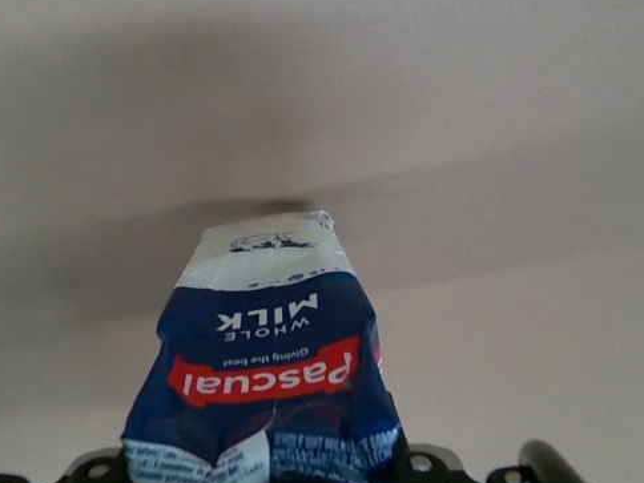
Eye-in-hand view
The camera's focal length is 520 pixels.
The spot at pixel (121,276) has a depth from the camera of 34.0 cm.
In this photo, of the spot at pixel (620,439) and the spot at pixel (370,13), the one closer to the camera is the spot at pixel (370,13).
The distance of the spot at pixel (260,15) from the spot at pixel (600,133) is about 21.9 cm.
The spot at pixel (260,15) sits 27.5 cm from the camera.
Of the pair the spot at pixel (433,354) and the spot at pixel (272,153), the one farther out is the spot at pixel (433,354).
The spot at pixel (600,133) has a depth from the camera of 32.1 cm.
